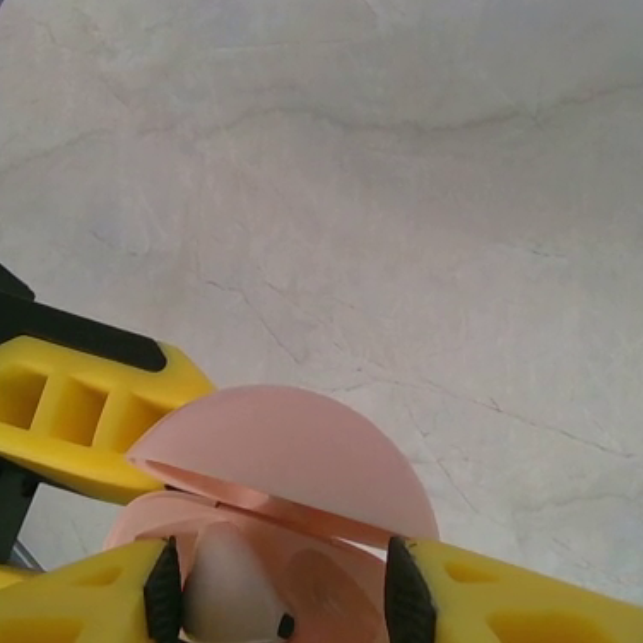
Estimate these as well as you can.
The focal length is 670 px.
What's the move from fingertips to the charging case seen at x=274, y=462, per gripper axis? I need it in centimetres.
left: 0.1 cm, up: 0.9 cm, forward: 1.3 cm
